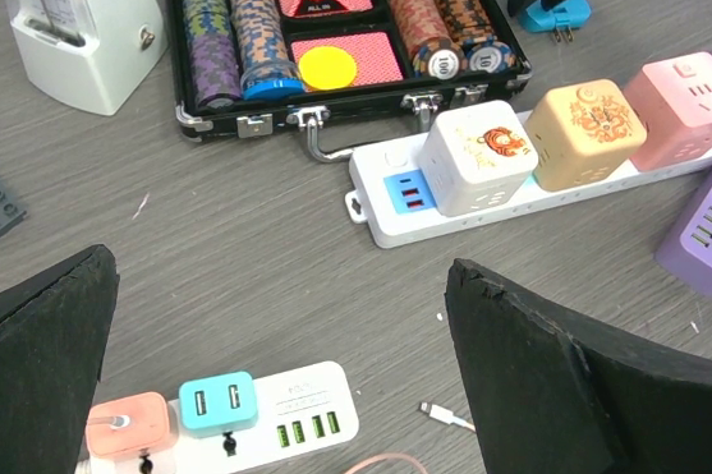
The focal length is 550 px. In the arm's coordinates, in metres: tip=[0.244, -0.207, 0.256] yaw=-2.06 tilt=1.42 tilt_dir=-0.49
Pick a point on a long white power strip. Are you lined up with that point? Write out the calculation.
Long white power strip: pixel (309, 423)
Spot straight below the gripper: (275, 417)
Offset right in the picture: about 0.021 m
Offset up in the picture: about -0.003 m
Picture right, in the arm's axes = (cos(yaw), sin(yaw)) = (cos(-2.06), sin(-2.06)) = (-0.470, -0.883)
Picture up, in the arm's axes = (-sin(yaw), cos(yaw)) = (0.883, -0.470)
Move = offset right * picture right + offset up * picture up = 0.021 * (-0.470, -0.883) + (-0.003) * (0.883, -0.470) = (-0.013, -0.017) m
Target = tip + move = (0.244, -0.207) + (-0.013, -0.017) = (0.231, -0.224) m
Length of the move = sqrt((-0.013)^2 + (-0.017)^2) = 0.021 m
Lined up (within 0.02 m)? 0.021 >= 0.02, so no
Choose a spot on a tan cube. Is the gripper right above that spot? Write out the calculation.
Tan cube: pixel (584, 127)
Spot straight below the gripper: (275, 417)
Offset right in the picture: about 0.206 m
Offset up in the picture: about 0.174 m
Picture right, in the arm's axes = (cos(yaw), sin(yaw)) = (cos(-2.06), sin(-2.06)) = (-0.470, -0.883)
Picture up, in the arm's axes = (-sin(yaw), cos(yaw)) = (0.883, -0.470)
Move = offset right * picture right + offset up * picture up = 0.206 * (-0.470, -0.883) + 0.174 * (0.883, -0.470) = (0.057, -0.264) m
Target = tip + move = (0.244, -0.207) + (0.057, -0.264) = (0.301, -0.471) m
Length of the move = sqrt(0.057^2 + (-0.264)^2) = 0.270 m
Lined up (within 0.02 m)? 0.270 >= 0.02, so no
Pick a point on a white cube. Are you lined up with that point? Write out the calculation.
White cube: pixel (478, 156)
Spot straight below the gripper: (275, 417)
Offset right in the picture: about 0.130 m
Offset up in the picture: about 0.150 m
Picture right, in the arm's axes = (cos(yaw), sin(yaw)) = (cos(-2.06), sin(-2.06)) = (-0.470, -0.883)
Picture up, in the arm's axes = (-sin(yaw), cos(yaw)) = (0.883, -0.470)
Move = offset right * picture right + offset up * picture up = 0.130 * (-0.470, -0.883) + 0.150 * (0.883, -0.470) = (0.071, -0.185) m
Target = tip + move = (0.244, -0.207) + (0.071, -0.185) = (0.315, -0.392) m
Length of the move = sqrt(0.071^2 + (-0.185)^2) = 0.198 m
Lined up (within 0.02 m)? 0.198 >= 0.02, so no
